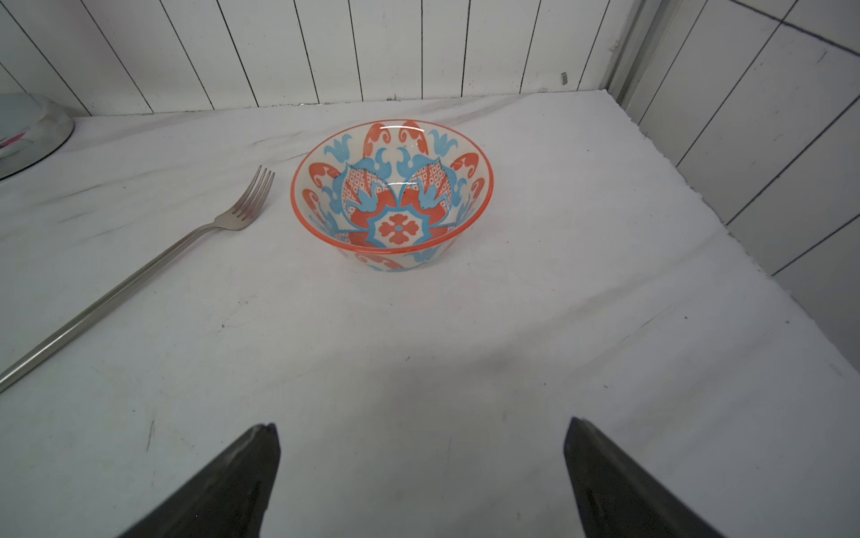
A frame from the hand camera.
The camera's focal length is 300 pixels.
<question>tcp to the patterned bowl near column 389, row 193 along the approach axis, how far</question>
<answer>About 17.6cm.</answer>
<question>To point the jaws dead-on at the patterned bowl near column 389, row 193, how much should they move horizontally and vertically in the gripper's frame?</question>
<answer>2.6cm left / 3.1cm up.</answer>
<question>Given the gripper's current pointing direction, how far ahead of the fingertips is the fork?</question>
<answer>About 16.9cm.</answer>
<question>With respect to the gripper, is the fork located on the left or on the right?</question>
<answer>Left.</answer>
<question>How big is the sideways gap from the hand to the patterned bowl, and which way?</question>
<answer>2.6cm left.</answer>
